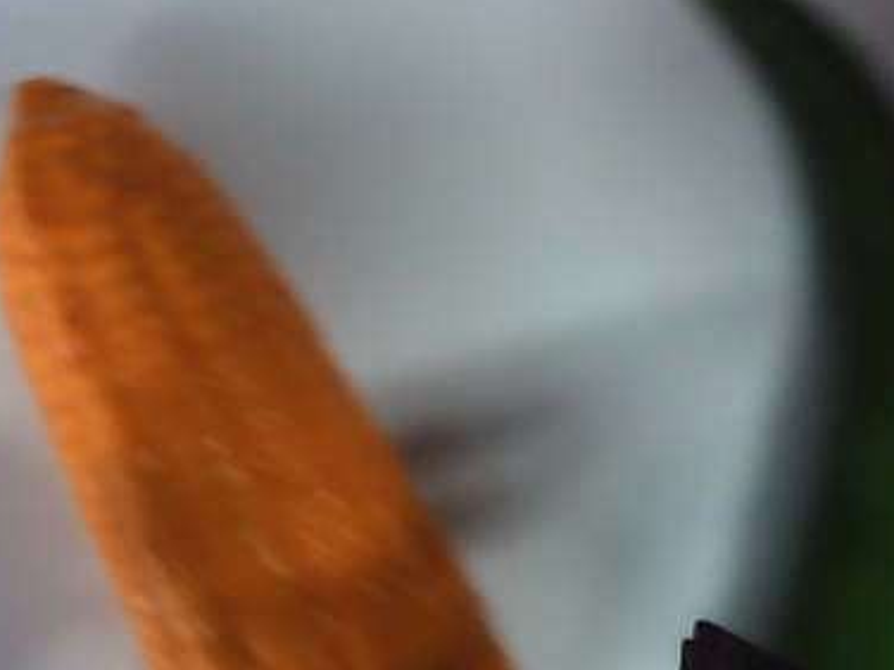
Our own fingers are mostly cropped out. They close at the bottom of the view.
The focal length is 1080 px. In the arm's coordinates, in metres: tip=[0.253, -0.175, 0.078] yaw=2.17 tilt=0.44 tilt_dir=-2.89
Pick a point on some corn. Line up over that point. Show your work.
Corn: pixel (269, 564)
Where the gripper would land: (280, 615)
Gap right in the picture ~ -0.007 m
Gap up in the picture ~ 0.012 m
Picture right, in the arm's axes = (cos(yaw), sin(yaw)) = (cos(2.17), sin(2.17)) = (-0.564, 0.826)
Picture up, in the arm's axes = (-sin(yaw), cos(yaw)) = (-0.826, -0.564)
Move = gap right * picture right + gap up * picture up = -0.007 * (-0.564, 0.826) + 0.012 * (-0.826, -0.564) = (-0.006, -0.013) m
Target = tip + move = (0.253, -0.175) + (-0.006, -0.013) = (0.247, -0.188) m
Distance to move = sqrt((-0.006)**2 + (-0.013)**2) = 0.014 m
Lined up already (within 0.02 m)? 0.014 < 0.02, so yes
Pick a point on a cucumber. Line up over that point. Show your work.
Cucumber: pixel (873, 397)
Where the gripper would land: (280, 615)
Gap right in the picture ~ 0.102 m
Gap up in the picture ~ 0.038 m
Picture right, in the arm's axes = (cos(yaw), sin(yaw)) = (cos(2.17), sin(2.17)) = (-0.564, 0.826)
Picture up, in the arm's axes = (-sin(yaw), cos(yaw)) = (-0.826, -0.564)
Move = gap right * picture right + gap up * picture up = 0.102 * (-0.564, 0.826) + 0.038 * (-0.826, -0.564) = (-0.089, 0.063) m
Target = tip + move = (0.253, -0.175) + (-0.089, 0.063) = (0.164, -0.112) m
Distance to move = sqrt((-0.089)**2 + 0.063**2) = 0.109 m
Lined up already (within 0.02 m)? 0.109 >= 0.02, so no
